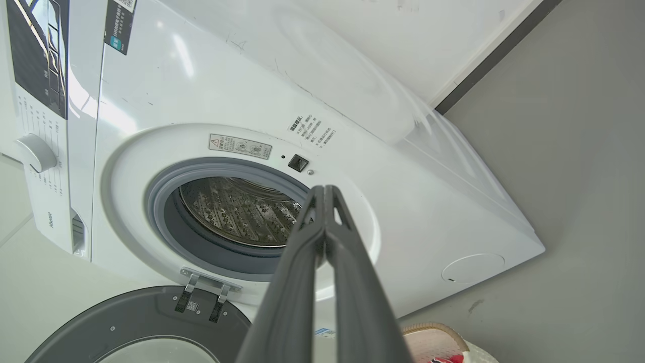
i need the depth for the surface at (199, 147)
Its depth is about 341 mm.
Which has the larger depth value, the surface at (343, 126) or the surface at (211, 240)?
That would be the surface at (211, 240).
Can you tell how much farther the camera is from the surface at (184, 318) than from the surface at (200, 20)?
I'd say 281 mm.
